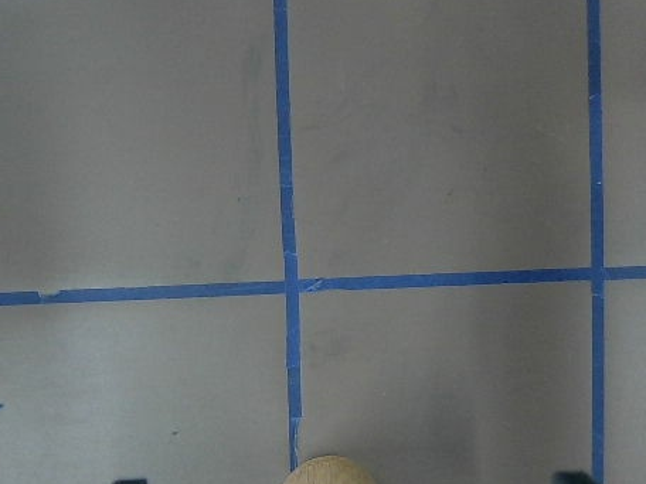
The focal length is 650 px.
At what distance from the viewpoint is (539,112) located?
0.504 metres

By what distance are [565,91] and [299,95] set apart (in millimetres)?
203

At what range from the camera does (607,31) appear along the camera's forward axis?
1.652 ft

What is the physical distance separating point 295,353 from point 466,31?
27.6cm

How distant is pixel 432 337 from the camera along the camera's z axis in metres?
0.509

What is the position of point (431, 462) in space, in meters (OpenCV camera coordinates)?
(0.085, 0.173, 0.515)

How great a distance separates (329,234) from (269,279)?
0.187 feet

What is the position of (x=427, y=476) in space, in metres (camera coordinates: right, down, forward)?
(0.082, 0.184, 0.516)

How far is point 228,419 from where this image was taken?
50.3 centimetres

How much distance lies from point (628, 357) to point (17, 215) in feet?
1.583

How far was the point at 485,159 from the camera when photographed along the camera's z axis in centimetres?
50.4

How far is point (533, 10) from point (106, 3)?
12.51 inches

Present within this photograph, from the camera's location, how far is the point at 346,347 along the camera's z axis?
50.5cm

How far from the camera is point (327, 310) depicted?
503 mm

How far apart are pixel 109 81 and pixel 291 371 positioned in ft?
0.845

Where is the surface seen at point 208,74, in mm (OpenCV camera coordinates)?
(-85, -125, 486)

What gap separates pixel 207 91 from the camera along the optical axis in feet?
1.597

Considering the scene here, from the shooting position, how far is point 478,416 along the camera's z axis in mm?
516
